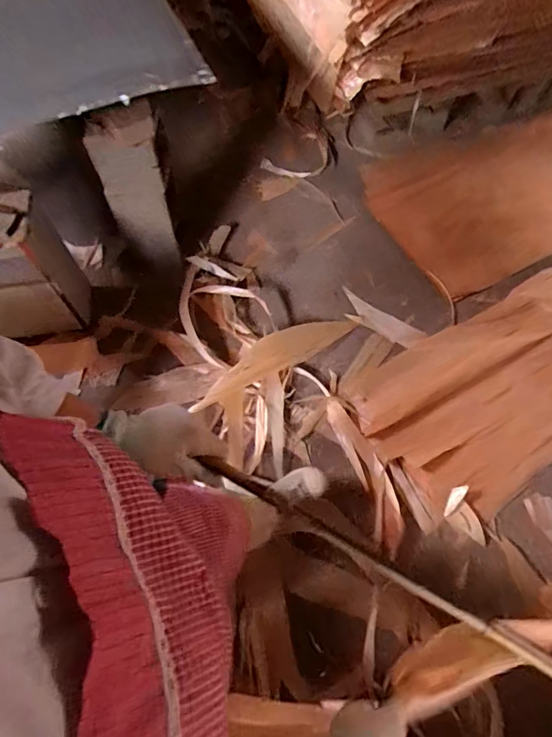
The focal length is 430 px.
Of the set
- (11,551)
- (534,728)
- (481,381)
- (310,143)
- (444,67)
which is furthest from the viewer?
(310,143)

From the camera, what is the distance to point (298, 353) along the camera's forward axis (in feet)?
5.143

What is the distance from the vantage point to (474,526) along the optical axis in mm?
1351

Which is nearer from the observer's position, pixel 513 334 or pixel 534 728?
pixel 534 728

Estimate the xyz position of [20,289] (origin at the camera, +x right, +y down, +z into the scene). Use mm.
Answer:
(-862, -266, 1444)

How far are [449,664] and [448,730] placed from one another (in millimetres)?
818

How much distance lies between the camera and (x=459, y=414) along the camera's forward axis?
1458 mm

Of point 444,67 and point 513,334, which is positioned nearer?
point 513,334

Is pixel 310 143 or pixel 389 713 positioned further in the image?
pixel 310 143

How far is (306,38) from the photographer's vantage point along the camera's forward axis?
1.762 metres

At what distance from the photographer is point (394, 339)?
164.5 cm

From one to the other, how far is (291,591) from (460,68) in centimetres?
218.3

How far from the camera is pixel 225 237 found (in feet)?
6.625

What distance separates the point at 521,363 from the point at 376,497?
73.8 cm

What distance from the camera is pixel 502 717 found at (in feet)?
3.768

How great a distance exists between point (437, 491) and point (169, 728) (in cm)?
127.9

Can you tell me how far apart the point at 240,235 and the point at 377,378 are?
98.0cm

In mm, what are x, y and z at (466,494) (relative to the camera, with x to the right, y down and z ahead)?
(599, 397, 1378)

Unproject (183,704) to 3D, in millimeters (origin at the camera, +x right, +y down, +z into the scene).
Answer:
(-57, 205, 267)

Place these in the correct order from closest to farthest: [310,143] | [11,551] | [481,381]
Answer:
[11,551]
[481,381]
[310,143]

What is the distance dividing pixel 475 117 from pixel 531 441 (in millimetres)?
1773

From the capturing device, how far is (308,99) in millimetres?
2056

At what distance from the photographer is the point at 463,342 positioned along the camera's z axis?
1.562 m
